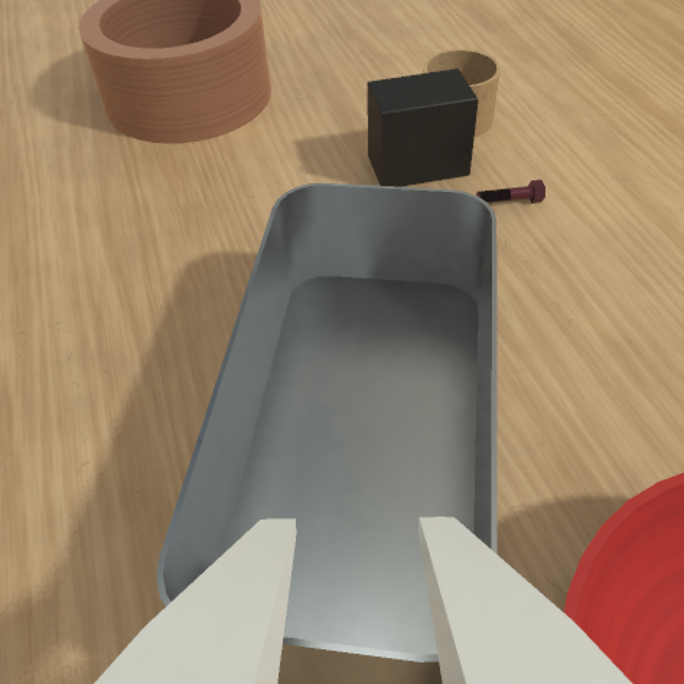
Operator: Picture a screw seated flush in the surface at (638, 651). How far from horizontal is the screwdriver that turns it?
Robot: approx. 52 deg
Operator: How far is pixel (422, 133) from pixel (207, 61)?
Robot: approx. 11.7 centimeters
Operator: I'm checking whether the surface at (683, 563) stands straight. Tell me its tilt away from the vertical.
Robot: approx. 44 deg
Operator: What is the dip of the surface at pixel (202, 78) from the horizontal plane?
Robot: approx. 90 deg
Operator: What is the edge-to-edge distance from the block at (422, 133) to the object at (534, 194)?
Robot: approx. 2.0 centimeters
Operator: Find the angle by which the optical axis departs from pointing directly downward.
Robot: approx. 41 deg
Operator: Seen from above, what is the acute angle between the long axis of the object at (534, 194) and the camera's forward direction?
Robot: approx. 86 deg
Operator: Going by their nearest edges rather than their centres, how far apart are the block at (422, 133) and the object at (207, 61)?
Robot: approx. 7.6 centimeters
